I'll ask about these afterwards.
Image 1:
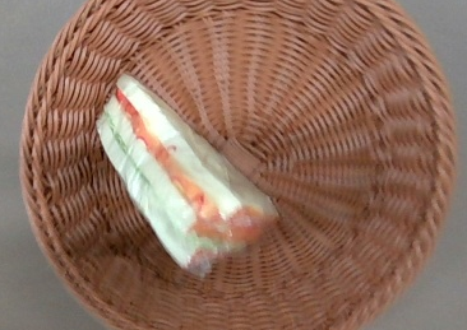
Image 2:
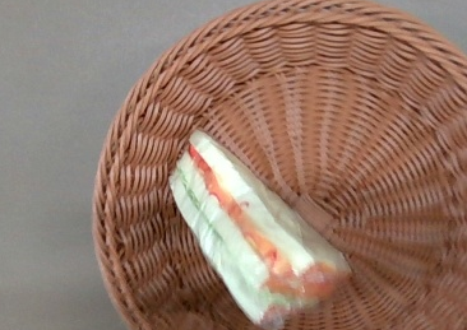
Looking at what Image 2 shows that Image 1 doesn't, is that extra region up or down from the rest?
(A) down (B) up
B

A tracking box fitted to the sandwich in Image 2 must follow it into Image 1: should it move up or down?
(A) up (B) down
A

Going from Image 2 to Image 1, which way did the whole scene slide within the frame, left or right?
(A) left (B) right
A

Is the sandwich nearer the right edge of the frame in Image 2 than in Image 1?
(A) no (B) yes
B

